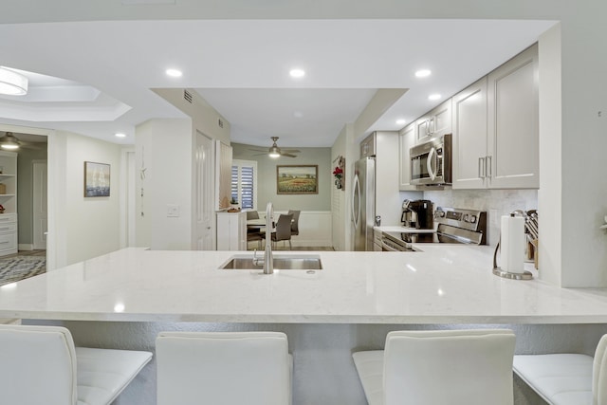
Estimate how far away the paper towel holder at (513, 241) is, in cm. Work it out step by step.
Edges: (505, 215), (513, 279)
Real span ≈ 32.9 cm
Span in the image = √((513 - 505)² + (279 - 215)²) = 64 px
Focal length ≈ 310 px
Depth = focal length × real span / span in the image = 310 × 32.9 / 64 = 159.4 cm
